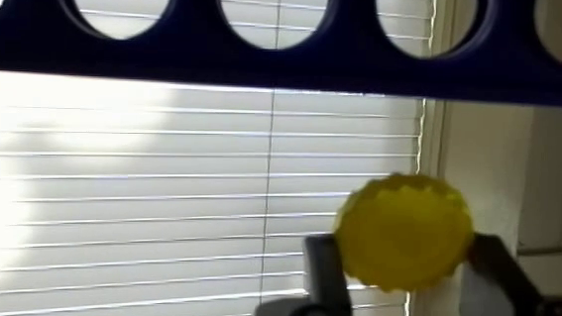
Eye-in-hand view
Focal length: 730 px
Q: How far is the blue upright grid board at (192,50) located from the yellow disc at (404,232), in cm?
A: 6.4
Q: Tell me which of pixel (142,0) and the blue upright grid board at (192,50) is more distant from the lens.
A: pixel (142,0)
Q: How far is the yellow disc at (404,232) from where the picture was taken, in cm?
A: 16.8
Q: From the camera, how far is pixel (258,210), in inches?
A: 28.9
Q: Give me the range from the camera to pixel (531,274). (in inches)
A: 33.6
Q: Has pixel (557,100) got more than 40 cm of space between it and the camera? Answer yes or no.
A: No.
